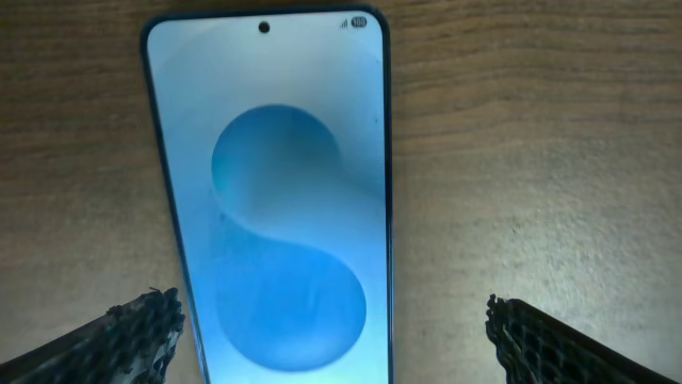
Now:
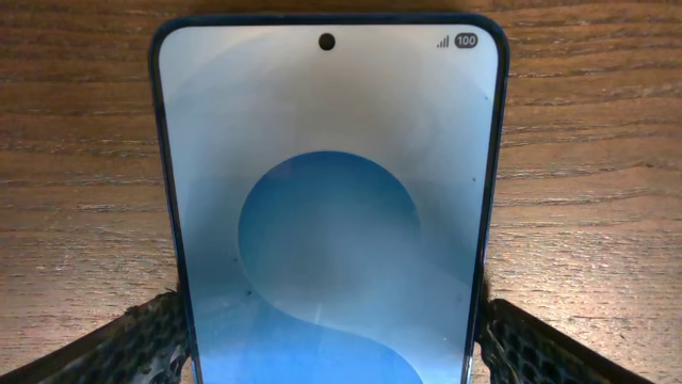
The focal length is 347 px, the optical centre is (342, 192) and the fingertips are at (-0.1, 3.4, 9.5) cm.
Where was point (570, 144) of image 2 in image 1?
[449, 88]
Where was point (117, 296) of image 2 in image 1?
[128, 239]
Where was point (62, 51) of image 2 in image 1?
[75, 53]
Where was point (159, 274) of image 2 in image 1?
[157, 219]
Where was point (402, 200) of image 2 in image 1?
[326, 137]
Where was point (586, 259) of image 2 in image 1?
[476, 174]
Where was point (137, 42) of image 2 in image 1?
[129, 42]
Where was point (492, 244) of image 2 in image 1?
[404, 168]
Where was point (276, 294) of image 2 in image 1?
[242, 215]
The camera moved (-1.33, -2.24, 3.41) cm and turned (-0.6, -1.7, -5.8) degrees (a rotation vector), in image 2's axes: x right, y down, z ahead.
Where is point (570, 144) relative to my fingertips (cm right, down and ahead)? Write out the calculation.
Same point in image 1: (449, 88)
Lens distortion: small
Without the rotation = (449, 88) rotated by (0.6, 1.7, 5.8) degrees = (471, 95)
Parallax in x = 471 - 570 = -99 px
Pixels from centre = 471 - 342 = 129 px
Depth = (focal length * move right - pixels from centre * move ahead) / parallax = (347 * (-1.33) - 129 * 3.41) / (-99) = (-461.51 - 439.89) / (-99) = -901.4 / (-99) = 9.1 cm
Right of the camera = (x - centre x) * depth / focal length = (570 - 342) * 9.1 / 347 = 6.0 cm
Down from the camera = (y - centre y) * depth / focal length = (144 - 192) * 9.1 / 347 = -1.3 cm
Offset = (right, down, depth) - fingertips = (6.0, -1.3, 9.1) - (-0.1, 3.4, 9.5) = (6.1, -4.7, -0.4) cm
Would closing now pinch that exact spot? no
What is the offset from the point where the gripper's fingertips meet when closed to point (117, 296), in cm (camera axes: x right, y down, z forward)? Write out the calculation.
Same point in image 1: (128, 239)
Lens distortion: small
Without the rotation = (128, 239) rotated by (0.6, 1.7, 5.8) degrees = (139, 214)
Parallax in y = 214 - 296 = -82 px
Pixels from centre = 214 - 192 = 22 px
Depth = (focal length * move down - pixels from centre * move ahead) / parallax = (347 * (-2.24) - 22 * 3.41) / (-82) = (-777.28 - 75.02) / (-82) = -852.3 / (-82) = 10.4 cm
Right of the camera = (x - centre x) * depth / focal length = (117 - 342) * 10.4 / 347 = -6.7 cm
Down from the camera = (y - centre y) * depth / focal length = (296 - 192) * 10.4 / 347 = 3.1 cm
Offset = (right, down, depth) - fingertips = (-6.7, 3.1, 10.4) - (-0.1, 3.4, 9.5) = (-6.6, -0.3, 0.9) cm
Would closing now pinch that exact spot? no
